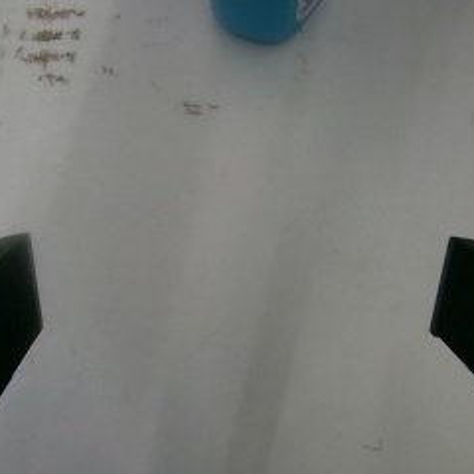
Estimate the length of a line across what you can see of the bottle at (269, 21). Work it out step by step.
Real span ≈ 3.8 cm
Edges: (218, 21), (305, 21)
Span in pixels = 305 - 218 = 87 px
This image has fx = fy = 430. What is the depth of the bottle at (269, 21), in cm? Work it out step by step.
Distance = focal length × real span / span in pixels = 430 × 3.8 / 87 = 18.8 cm
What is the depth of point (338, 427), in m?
0.178
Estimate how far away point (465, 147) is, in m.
0.185
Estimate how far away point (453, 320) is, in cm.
8.8
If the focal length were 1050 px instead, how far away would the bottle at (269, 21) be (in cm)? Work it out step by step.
Distance = focal length × real span / span in pixels = 1050 × 3.8 / 87 = 45.9 cm
